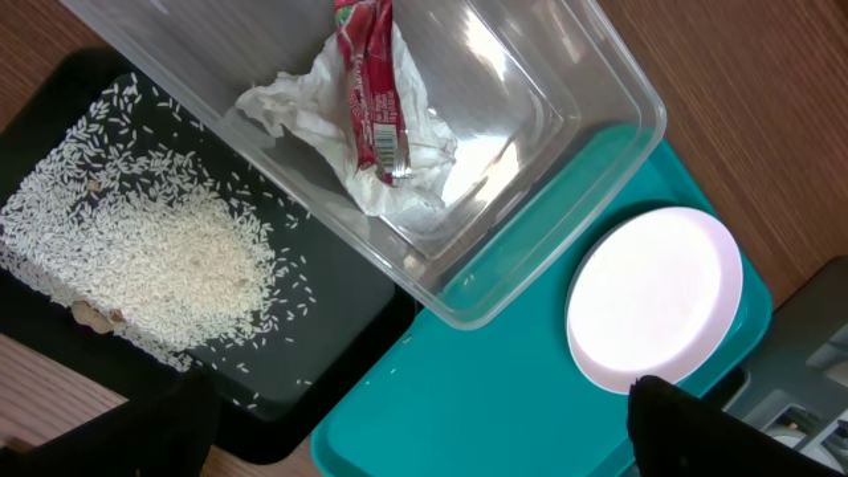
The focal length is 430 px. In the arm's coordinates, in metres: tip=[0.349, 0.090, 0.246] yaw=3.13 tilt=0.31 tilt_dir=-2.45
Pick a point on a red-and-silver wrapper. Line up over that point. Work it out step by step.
Red-and-silver wrapper: at (369, 80)
Spot straight below the gripper: (351, 207)
Gap right in the picture ≈ 0.012 m
Gap up in the picture ≈ 0.084 m
Picture right, in the arm's axes = (cos(yaw), sin(yaw)) = (cos(3.13), sin(3.13)) = (-1.000, 0.012)
Picture up, in the arm's axes = (-sin(yaw), cos(yaw)) = (-0.012, -1.000)
Move = gap right * picture right + gap up * picture up = 0.012 * (-1.000, 0.012) + 0.084 * (-0.012, -1.000) = (-0.013, -0.084) m
New position = tip + move = (0.349, 0.090) + (-0.013, -0.084) = (0.336, 0.006) m
Length of the move = sqrt((-0.013)^2 + (-0.084)^2) = 0.085 m
Lined up to begin with (within 0.02 m)? 0.085 >= 0.02, so no
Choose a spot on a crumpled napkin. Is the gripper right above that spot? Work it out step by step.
Crumpled napkin: at (384, 198)
Spot straight below the gripper: (351, 207)
Gap right in the picture ≈ 0.022 m
Gap up in the picture ≈ 0.008 m
Picture right, in the arm's axes = (cos(yaw), sin(yaw)) = (cos(3.13), sin(3.13)) = (-1.000, 0.012)
Picture up, in the arm's axes = (-sin(yaw), cos(yaw)) = (-0.012, -1.000)
Move = gap right * picture right + gap up * picture up = 0.022 * (-1.000, 0.012) + 0.008 * (-0.012, -1.000) = (-0.022, -0.008) m
New position = tip + move = (0.349, 0.090) + (-0.022, -0.008) = (0.327, 0.082) m
Length of the move = sqrt((-0.022)^2 + (-0.008)^2) = 0.023 m
Lined up (within 0.02 m)? 0.023 >= 0.02, so no
